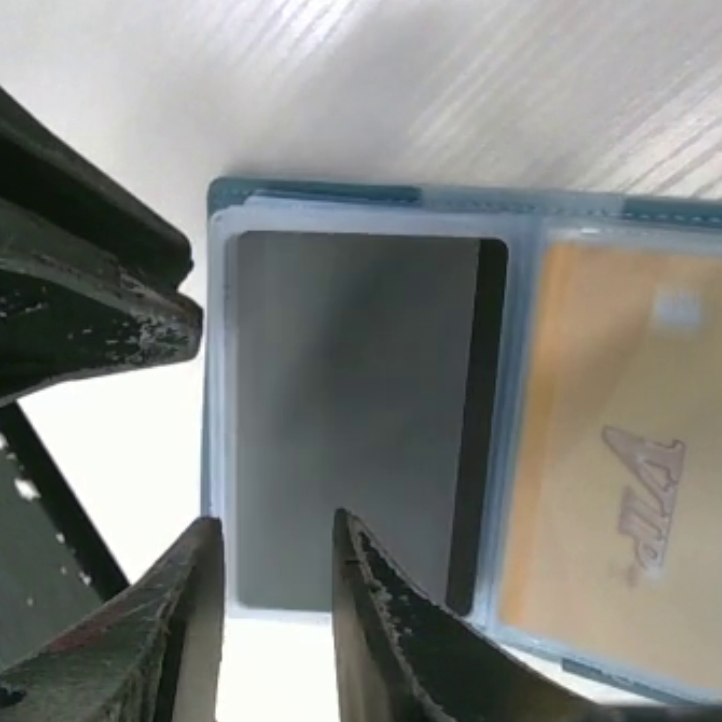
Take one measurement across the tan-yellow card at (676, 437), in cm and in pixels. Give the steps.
Physical size ≈ 8.6 cm
Opposite edges: (641, 672), (704, 256)
Size in the image = √((704 − 641)² + (672 − 256)²) = 421 px
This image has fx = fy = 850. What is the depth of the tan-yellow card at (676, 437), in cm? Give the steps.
Distance = focal length × physical size ÷ size in the image = 850 × 8.6 ÷ 421 = 17.4 cm
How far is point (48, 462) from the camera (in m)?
0.274
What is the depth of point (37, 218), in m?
0.136
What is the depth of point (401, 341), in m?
0.188
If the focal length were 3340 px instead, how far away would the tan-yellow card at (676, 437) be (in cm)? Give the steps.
Distance = focal length × physical size ÷ size in the image = 3340 × 8.6 ÷ 421 = 68.2 cm
